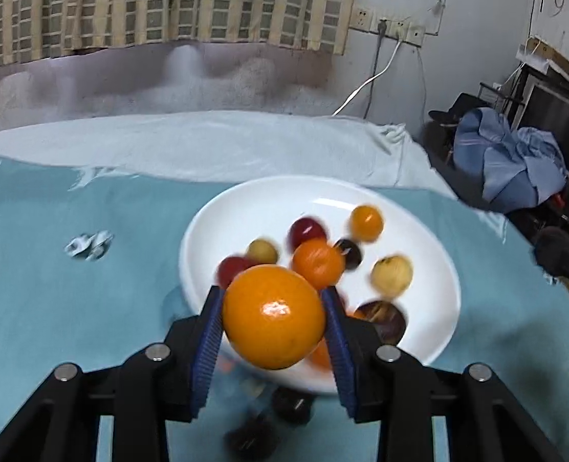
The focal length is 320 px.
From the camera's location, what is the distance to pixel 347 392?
0.254ft

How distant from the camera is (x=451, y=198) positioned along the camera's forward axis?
0.42 m

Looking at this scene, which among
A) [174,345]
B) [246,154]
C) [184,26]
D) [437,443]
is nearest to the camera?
[174,345]

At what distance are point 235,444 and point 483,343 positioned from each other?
9.25 inches

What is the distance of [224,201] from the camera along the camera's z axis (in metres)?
0.32

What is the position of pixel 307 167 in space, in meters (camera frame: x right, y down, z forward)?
(0.035, -0.096, 0.467)

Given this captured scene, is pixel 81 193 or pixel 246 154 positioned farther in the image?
pixel 246 154

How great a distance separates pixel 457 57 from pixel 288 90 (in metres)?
0.79

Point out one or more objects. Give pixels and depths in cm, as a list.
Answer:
- teal cloth [16,257]: 23.5 cm
- white towel [195,145]: 46.3 cm
- white plate [252,201]: 34.0 cm

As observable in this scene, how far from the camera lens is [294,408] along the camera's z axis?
0.596ft

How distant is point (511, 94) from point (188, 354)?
1.62 meters

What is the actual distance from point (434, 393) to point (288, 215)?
29.5cm

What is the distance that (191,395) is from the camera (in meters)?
0.07

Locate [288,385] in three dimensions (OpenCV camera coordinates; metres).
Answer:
(0.003, 0.103, 0.193)

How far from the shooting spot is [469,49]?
104.7 centimetres

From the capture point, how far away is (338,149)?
0.51 meters

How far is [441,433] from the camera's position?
183mm

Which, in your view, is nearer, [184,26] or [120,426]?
[120,426]
